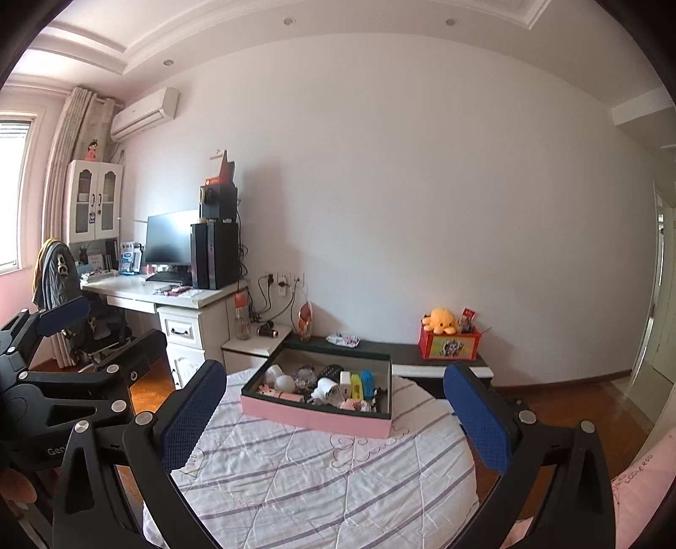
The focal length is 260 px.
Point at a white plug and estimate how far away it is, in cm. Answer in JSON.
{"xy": [326, 386], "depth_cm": 49.6}
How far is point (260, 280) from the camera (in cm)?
161.7
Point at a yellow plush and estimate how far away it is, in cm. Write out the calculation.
Location: (441, 319)
Edges: (441, 307), (441, 335)
Size in the image = 335 − 307 = 28 px
Actual size ≈ 14.9 cm
Depth = focal length × actual size ÷ size in the image = 260 × 14.9 ÷ 28 = 138.4 cm
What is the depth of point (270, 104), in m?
1.395
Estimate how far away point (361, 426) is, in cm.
40.7
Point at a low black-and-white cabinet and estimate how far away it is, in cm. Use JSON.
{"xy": [402, 359], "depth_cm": 135.2}
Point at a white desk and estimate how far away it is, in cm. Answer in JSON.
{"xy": [169, 301], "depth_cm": 114.7}
